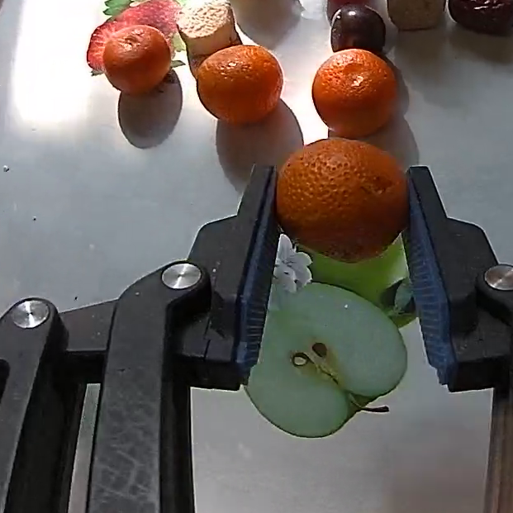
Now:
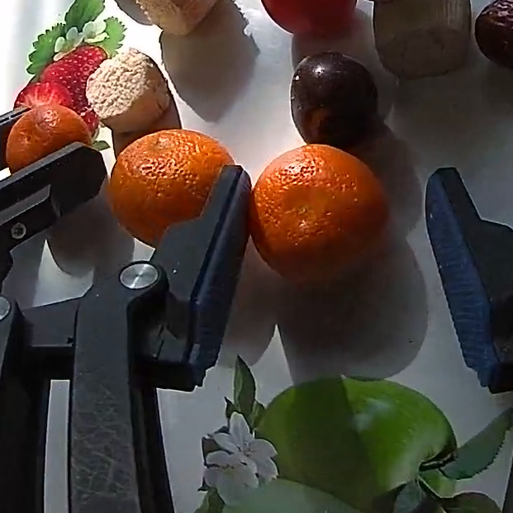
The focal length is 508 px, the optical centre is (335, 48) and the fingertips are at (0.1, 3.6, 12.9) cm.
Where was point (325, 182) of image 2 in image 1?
[363, 65]
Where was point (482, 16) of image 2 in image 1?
out of view
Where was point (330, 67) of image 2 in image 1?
[359, 12]
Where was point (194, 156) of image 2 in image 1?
[270, 56]
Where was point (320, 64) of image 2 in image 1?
[352, 10]
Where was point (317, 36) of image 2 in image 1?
out of view
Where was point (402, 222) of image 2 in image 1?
[401, 106]
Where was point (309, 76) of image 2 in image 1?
[346, 16]
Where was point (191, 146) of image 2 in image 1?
[261, 54]
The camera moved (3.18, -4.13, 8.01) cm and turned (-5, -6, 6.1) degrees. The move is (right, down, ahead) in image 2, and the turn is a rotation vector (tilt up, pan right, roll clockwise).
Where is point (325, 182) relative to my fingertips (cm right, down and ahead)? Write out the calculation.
Match in image 1: (363, 65)
Lens distortion: small
Without the rotation = (363, 65) rotated by (5, 6, -6.1) degrees = (416, 15)
Parallax in y = 15 - 182 = -167 px
Pixels from centre = 15 - 48 = -33 px
Depth = (focal length * move down - pixels from centre * move ahead) / parallax = (508 * (-4.13) - (-33) * 8.01) / (-167) = (-2098.04 - (-264.33)) / (-167) = -1833.71 / (-167) = 11.0 cm
Right of the camera = (x - centre x) * depth / focal length = (325 - 335) * 11.0 / 508 = -0.2 cm
Down from the camera = (y - centre y) * depth / focal length = (182 - 48) * 11.0 / 508 = 2.9 cm
From the fingertips = (right, down, depth) - fingertips = (-0.2, 2.9, 11.0) - (0.1, 3.6, 12.9) = (-0.3, -0.7, -1.9) cm
Would the fingertips close on that exact spot? maybe
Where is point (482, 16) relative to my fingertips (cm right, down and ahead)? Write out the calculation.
Match in image 1: out of view, so can't triangulate
Depth: about 13.2 cm
Right of the camera = (x - centre x) * depth / focal length = (482 - 335) * 13.2 / 508 = 3.8 cm
Down from the camera = (y - centre y) * depth / focal length = (16 - 48) * 13.2 / 508 = -0.8 cm
From the fingertips = (right, down, depth) - fingertips = (3.8, -0.8, 13.2) - (0.1, 3.6, 12.9) = (3.7, -4.4, 0.3) cm
Would the fingertips close on that exact spot? no
